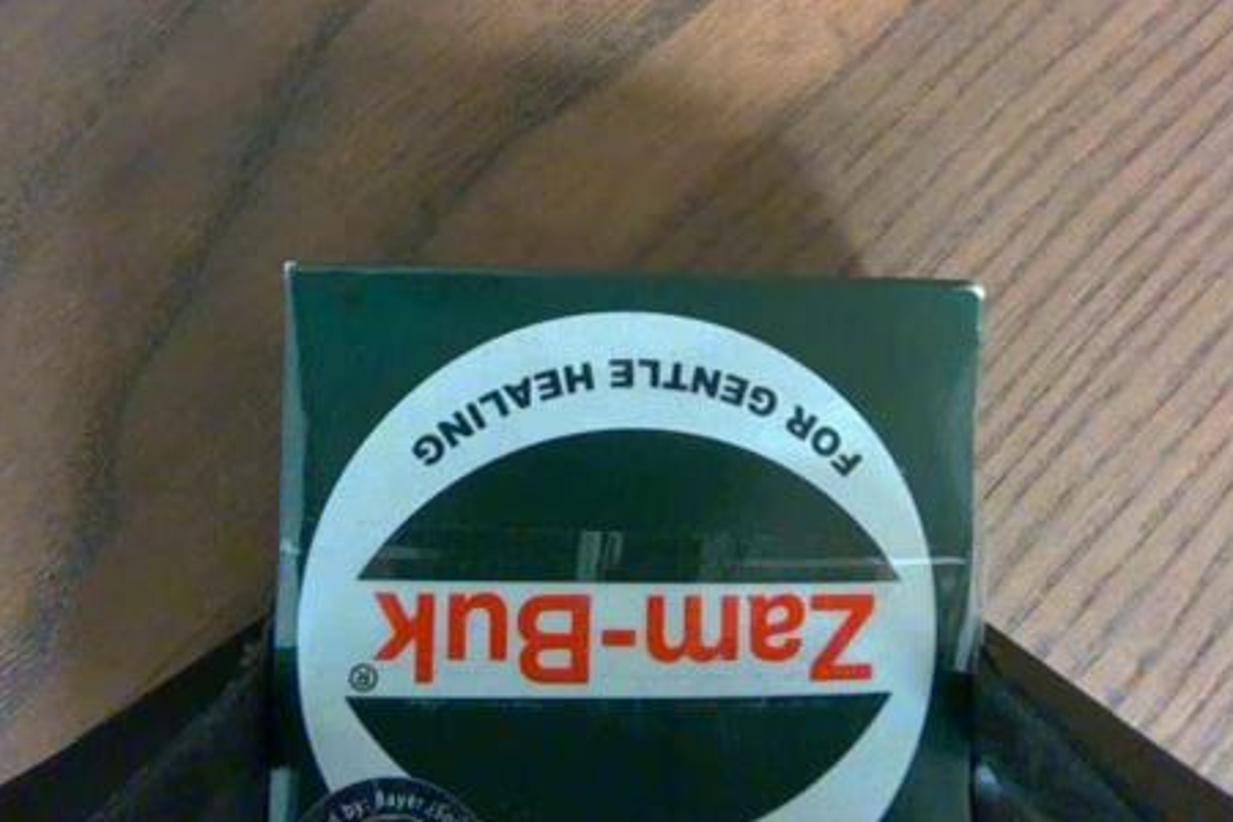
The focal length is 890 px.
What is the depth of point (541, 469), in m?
0.079
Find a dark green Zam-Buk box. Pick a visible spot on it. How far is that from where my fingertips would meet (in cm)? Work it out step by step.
Where the fingertips would meet: pixel (620, 678), depth ≈ 9.5 cm
Dark green Zam-Buk box: pixel (626, 593), depth ≈ 7.8 cm
Forward = object depth - fingertip depth = 7.8 - 9.5 = -1.7 cm
Right of the fingertips ≈ 0.1 cm
Down from the fingertips ≈ -1.4 cm
Total distance = √(forward² + right² + down²) = √((-1.7)² + 0.1² + (-1.4)²) = 2.2 cm
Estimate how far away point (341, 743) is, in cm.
7.6
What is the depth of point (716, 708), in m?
0.078
